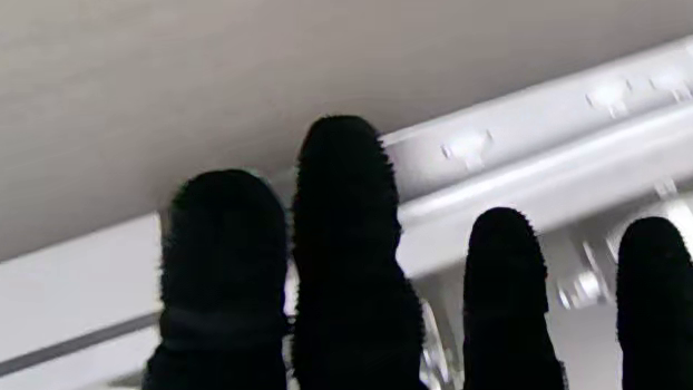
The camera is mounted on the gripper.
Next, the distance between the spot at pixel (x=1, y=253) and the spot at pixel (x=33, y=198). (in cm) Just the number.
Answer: 9
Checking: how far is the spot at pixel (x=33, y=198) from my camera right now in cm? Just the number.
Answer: 38
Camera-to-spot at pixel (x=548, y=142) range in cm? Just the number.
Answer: 37
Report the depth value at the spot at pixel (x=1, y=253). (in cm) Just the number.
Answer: 44
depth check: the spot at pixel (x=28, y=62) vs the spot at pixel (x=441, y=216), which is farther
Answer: spot at pixel (x=441, y=216)
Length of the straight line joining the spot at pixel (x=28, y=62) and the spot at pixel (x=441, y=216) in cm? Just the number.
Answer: 22
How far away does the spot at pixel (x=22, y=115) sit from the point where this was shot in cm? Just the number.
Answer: 29
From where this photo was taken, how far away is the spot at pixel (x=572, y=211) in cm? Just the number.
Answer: 35
